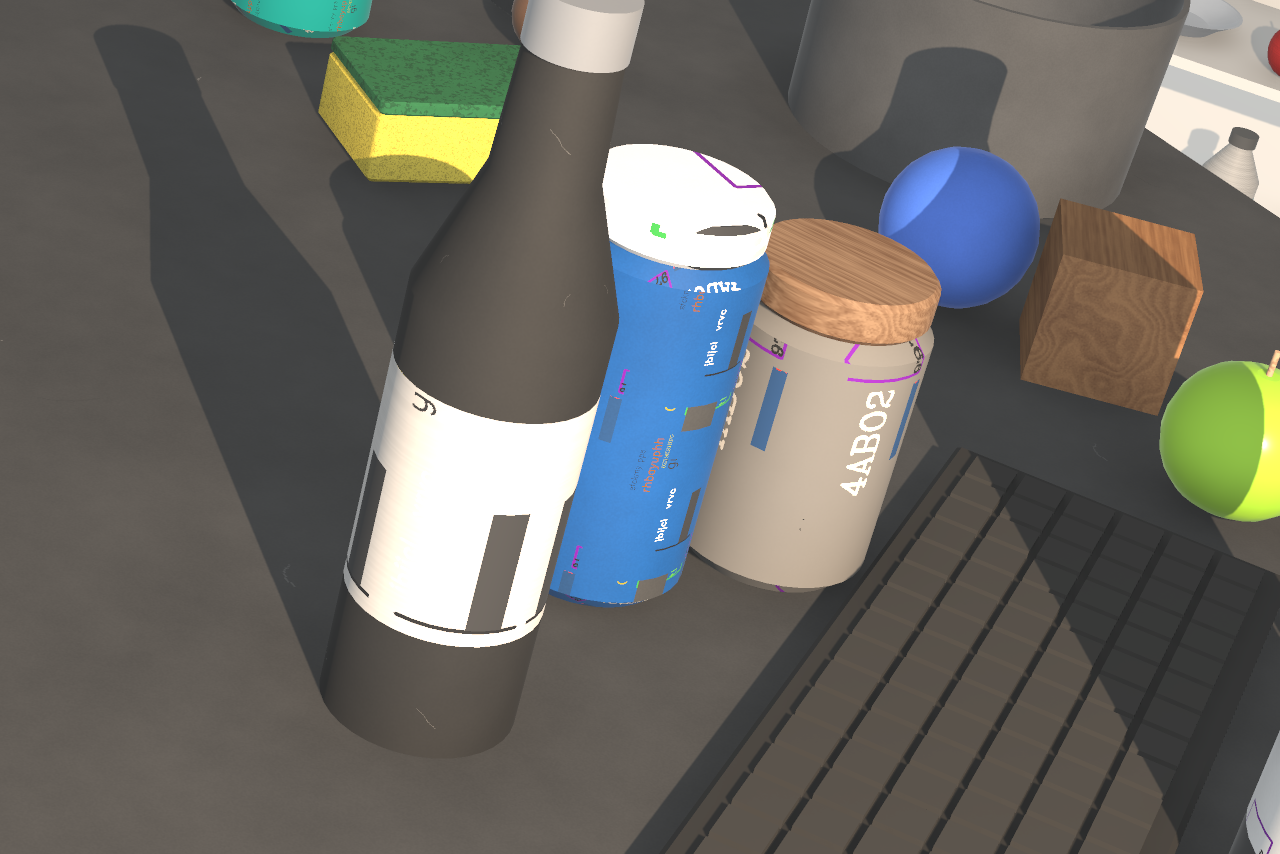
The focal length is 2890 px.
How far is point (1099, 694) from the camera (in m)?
0.933
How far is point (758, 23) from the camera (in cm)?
145.1
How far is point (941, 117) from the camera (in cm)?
128.8
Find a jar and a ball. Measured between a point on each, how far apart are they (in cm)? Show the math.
Jar: at (663, 366), depth ~ 89.0 cm
Ball: at (964, 222), depth ~ 116.4 cm
Gap in the image plane ~ 13.9 cm
Depth gap = 116.4 - 89.0 = 27.4 cm
Straight-line distance = sqrt(gap in the image plane**2 + depth gap**2) = sqrt(13.9**2 + 27.4**2) = 30.7 cm
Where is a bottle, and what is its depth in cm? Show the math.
Pixel: (487, 410)
Edges: (393, 347), (600, 394)
Apparent span = sqrt((600 - 393)**2 + (394 - 347)**2) = 212 px
Physical span ~ 5.9 cm
Depth = focal length * physical span / apparent span = 2890 * 5.9 / 212 = 80.4 cm
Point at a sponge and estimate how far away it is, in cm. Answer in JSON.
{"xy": [416, 105], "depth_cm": 116.8}
